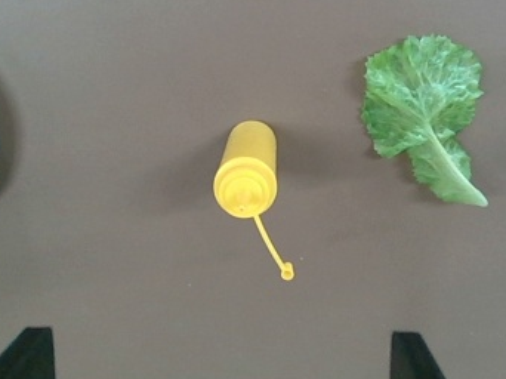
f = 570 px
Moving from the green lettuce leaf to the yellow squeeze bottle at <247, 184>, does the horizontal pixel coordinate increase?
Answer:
no
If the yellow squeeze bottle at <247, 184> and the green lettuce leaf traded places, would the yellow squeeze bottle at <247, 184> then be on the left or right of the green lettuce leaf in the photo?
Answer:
right
